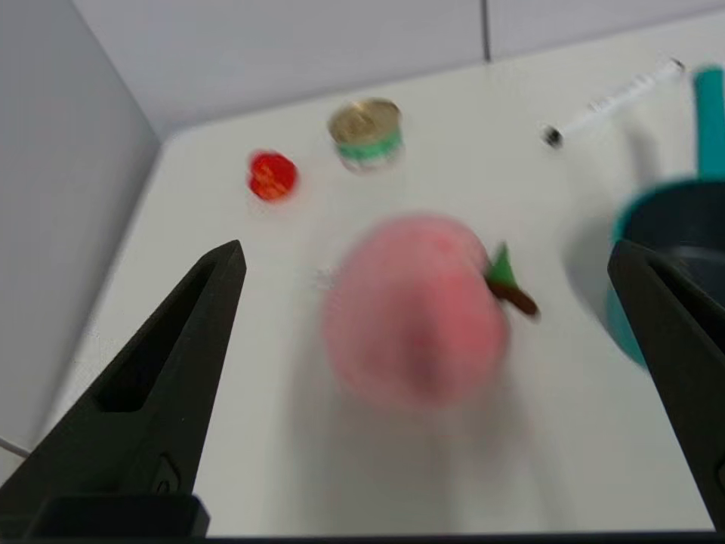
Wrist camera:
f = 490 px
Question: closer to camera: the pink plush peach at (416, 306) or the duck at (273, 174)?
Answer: pink plush peach

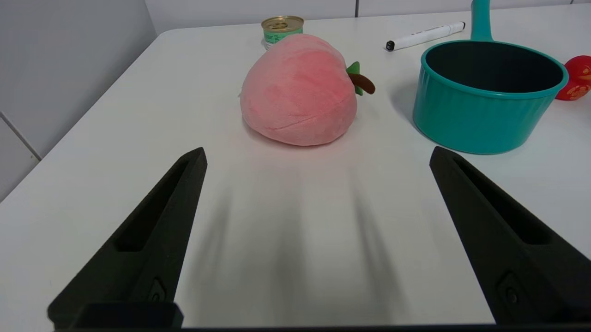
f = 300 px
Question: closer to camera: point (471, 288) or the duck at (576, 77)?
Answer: point (471, 288)

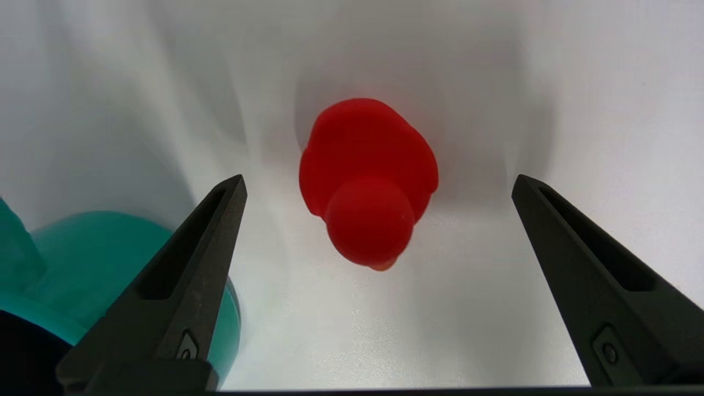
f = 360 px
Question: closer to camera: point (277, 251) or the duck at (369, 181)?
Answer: duck at (369, 181)

